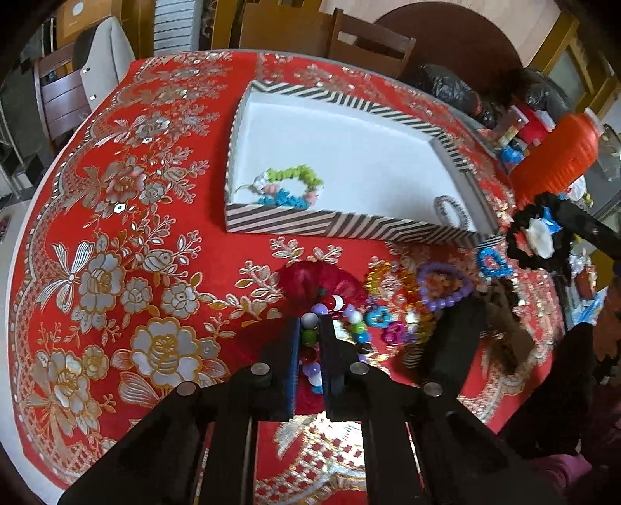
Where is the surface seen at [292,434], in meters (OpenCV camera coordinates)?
(-0.012, 0.116, 0.129)

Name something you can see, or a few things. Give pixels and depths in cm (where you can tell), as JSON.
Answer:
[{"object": "black bracelet", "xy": [531, 240]}, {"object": "red bow", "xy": [321, 282], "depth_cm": 16.8}, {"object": "striped tray", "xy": [349, 227], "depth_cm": 19.1}, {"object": "round worktop", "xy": [128, 240], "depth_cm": 15.6}]

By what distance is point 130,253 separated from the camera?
15.2 centimetres

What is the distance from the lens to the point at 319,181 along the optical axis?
0.726 feet

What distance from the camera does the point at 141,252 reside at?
6.13 inches

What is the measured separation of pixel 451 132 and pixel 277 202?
528 mm

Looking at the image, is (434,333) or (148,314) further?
(434,333)

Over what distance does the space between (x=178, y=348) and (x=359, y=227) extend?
16.6 cm

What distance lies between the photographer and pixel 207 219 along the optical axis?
184 mm

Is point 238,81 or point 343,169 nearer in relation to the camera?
point 343,169

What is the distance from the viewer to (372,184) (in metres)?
0.252

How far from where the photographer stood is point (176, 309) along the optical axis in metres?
0.147

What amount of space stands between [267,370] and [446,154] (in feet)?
1.372

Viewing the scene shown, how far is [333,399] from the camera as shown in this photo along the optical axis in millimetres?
71

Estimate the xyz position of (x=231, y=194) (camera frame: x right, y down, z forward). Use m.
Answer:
(-0.069, -0.057, 0.193)

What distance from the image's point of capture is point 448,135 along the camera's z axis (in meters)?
0.430

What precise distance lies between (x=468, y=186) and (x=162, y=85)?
0.539 meters

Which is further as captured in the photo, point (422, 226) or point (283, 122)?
point (283, 122)
